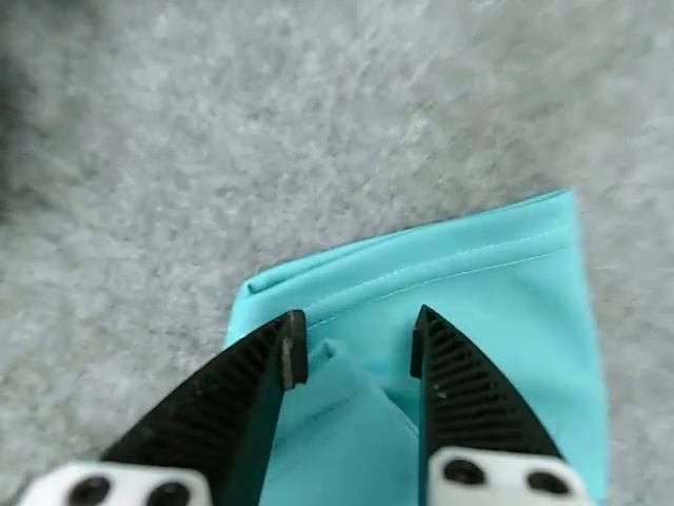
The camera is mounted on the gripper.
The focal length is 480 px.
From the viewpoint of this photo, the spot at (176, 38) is 121 millimetres away.
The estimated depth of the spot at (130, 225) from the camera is 126 millimetres.
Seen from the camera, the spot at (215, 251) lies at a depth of 130 millimetres.
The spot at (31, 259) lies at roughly 124 millimetres from the camera.
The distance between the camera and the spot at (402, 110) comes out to 133 millimetres.
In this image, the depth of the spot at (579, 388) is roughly 149 millimetres.
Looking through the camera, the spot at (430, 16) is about 131 millimetres away.
